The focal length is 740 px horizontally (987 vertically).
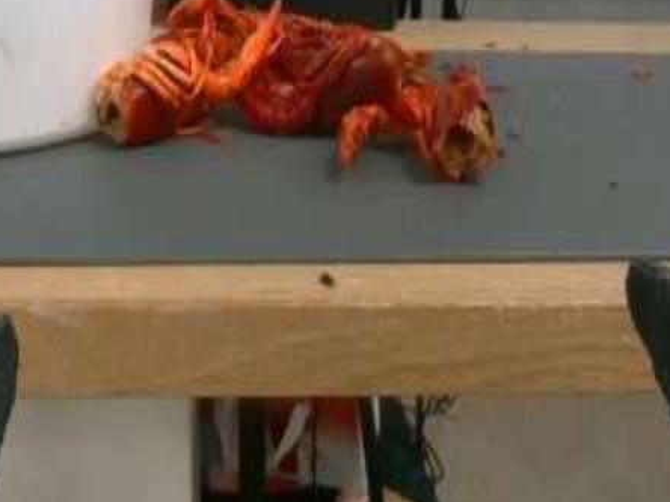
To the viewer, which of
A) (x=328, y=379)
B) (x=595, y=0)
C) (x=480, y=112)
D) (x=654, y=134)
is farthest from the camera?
(x=595, y=0)

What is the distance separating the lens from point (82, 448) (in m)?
0.938

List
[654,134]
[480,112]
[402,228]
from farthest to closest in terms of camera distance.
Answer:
1. [654,134]
2. [480,112]
3. [402,228]

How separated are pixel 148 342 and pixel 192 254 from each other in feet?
0.097

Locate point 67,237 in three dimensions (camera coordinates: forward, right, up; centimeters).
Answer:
(22.2, -8.4, 0.3)

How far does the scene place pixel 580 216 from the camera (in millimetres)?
262

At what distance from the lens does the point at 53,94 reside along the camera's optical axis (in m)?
0.294

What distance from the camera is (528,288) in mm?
212

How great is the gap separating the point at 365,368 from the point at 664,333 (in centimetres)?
9.7

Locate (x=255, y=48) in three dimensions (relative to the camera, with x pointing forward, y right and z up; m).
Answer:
(0.349, -0.038, 0.072)

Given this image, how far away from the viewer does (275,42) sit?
38.9 cm

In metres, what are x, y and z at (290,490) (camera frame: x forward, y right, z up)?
(1.344, -0.084, -0.328)

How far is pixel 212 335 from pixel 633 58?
21.07 inches

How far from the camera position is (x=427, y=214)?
0.254m

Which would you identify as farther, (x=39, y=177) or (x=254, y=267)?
(x=39, y=177)

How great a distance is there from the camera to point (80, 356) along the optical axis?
0.630 feet

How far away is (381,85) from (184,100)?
0.086 metres

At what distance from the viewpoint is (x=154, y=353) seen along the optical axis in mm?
194

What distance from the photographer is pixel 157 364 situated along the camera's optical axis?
195 mm

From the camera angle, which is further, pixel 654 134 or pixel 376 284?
pixel 654 134

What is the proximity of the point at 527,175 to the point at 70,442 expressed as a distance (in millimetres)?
788

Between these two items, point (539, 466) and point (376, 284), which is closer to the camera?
point (376, 284)
